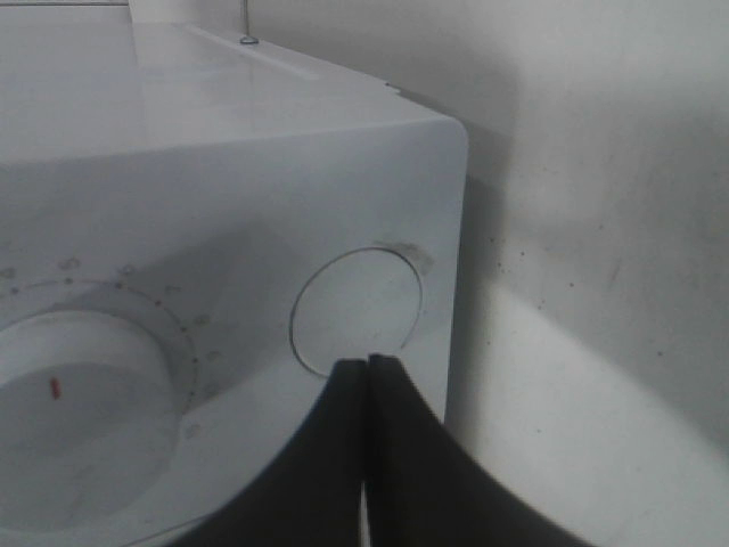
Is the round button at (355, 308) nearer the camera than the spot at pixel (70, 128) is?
nope
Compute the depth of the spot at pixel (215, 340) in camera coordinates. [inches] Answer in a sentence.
From the viewpoint of this photo, the spot at pixel (215, 340) is 4.9 in away.
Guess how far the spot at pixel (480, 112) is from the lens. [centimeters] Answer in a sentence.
From the viewpoint of this photo, the spot at pixel (480, 112) is 15.3 cm away.
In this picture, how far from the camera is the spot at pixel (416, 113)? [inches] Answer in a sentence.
From the lens, the spot at pixel (416, 113) is about 5.3 in away.
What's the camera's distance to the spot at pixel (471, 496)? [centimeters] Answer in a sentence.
The distance from the camera to the spot at pixel (471, 496) is 6.9 cm.
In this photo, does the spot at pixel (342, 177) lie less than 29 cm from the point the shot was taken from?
yep
